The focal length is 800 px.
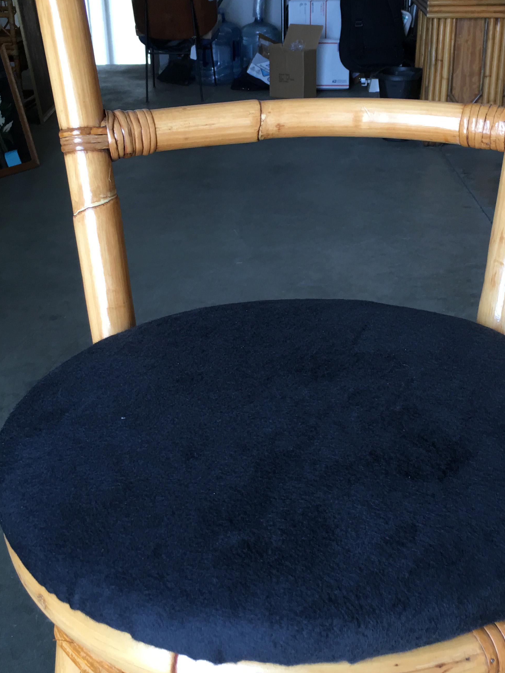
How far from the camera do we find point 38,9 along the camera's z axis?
68cm

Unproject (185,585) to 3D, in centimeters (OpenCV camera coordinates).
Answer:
(-3, 13, 43)

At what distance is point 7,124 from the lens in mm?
3721

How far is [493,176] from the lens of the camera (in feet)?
11.4

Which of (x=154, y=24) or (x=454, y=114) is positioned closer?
(x=454, y=114)

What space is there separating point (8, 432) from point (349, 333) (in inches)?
11.4

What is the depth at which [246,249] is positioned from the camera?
2739 millimetres

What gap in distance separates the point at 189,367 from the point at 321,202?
262 cm

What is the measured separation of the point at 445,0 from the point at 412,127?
319 cm

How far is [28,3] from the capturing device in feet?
16.4

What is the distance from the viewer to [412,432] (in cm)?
55

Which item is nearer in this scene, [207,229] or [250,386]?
[250,386]

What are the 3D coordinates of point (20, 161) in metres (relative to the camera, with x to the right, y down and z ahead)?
(-1.09, -0.83, 3.80)

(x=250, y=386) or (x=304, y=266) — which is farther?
(x=304, y=266)

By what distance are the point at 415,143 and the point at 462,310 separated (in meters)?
2.03

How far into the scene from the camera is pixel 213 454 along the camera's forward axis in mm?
533

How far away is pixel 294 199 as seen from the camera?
3.23 m

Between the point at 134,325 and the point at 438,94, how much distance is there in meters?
3.45

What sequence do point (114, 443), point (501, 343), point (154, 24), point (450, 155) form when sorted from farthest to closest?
point (154, 24) > point (450, 155) > point (501, 343) > point (114, 443)

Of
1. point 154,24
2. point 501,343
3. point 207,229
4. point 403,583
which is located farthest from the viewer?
point 154,24

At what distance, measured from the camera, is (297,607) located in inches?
16.2

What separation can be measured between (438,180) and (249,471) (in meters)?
3.13

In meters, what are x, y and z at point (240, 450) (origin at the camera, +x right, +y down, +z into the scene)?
(-0.01, 0.08, 0.53)
